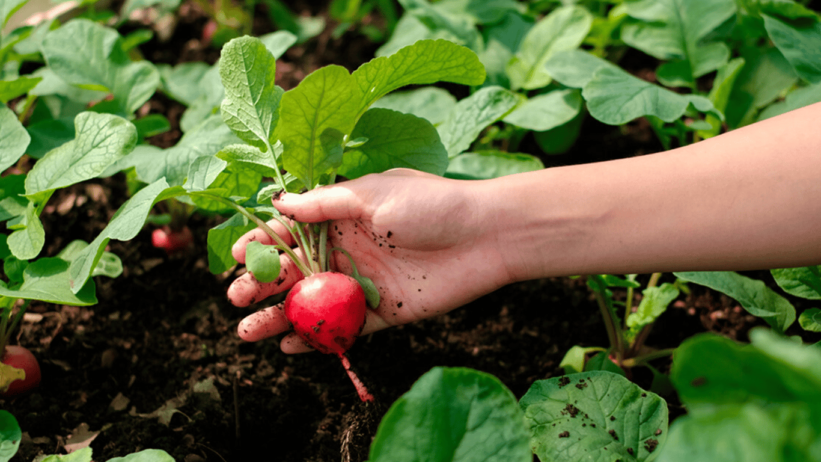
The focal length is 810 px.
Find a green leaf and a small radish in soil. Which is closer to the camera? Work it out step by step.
Green leaf: at (635, 98), depth: about 53.6 cm
Small radish in soil: at (329, 316), depth: about 44.9 cm
Compare the depths: 44.9 < 53.6
Closer to the camera: small radish in soil
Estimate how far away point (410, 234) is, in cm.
45.7
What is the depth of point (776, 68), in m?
0.590
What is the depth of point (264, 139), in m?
0.466
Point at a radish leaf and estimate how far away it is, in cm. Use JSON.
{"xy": [394, 145], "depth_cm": 48.4}
